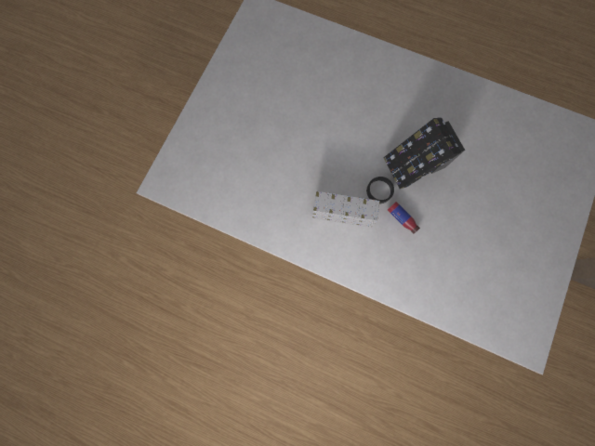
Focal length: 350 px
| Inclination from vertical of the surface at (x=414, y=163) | 33 degrees |
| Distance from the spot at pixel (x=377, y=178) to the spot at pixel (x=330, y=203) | 22.3 cm |
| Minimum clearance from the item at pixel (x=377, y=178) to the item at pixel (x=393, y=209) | 2.0 cm |
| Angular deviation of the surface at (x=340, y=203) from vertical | 90 degrees |
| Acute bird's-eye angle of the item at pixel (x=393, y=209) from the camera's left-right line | 48 degrees |
